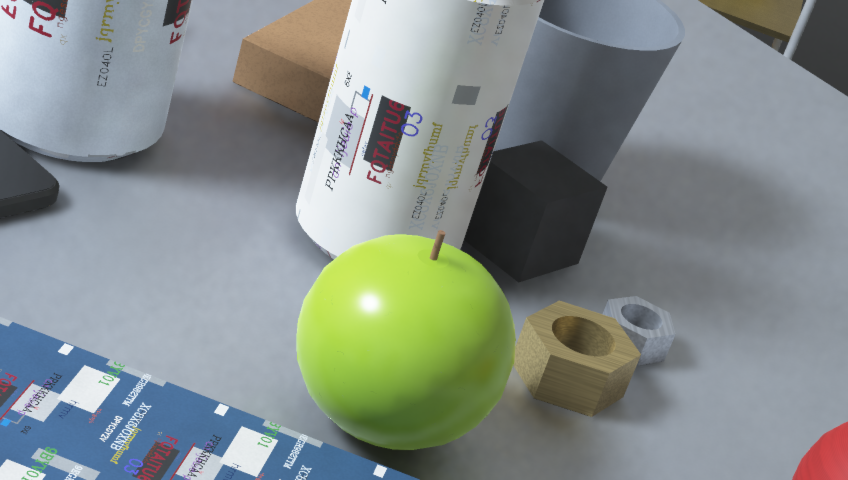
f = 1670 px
The block at (534, 211) further away than pixel (248, 413)?
A) No
B) Yes
B)
Find the depth of the nut at (575, 358).
A) 27cm
B) 13cm
C) 60cm
C)
pixel (96, 418) vs pixel (669, 301), which is further away
A) pixel (96, 418)
B) pixel (669, 301)
B)
is pixel (562, 81) behind pixel (342, 328) depth-wise
A) No
B) Yes
B)
How far away from the viewer does pixel (534, 159) sit?
A) 69cm
B) 44cm
C) 28cm
D) 108cm
A)
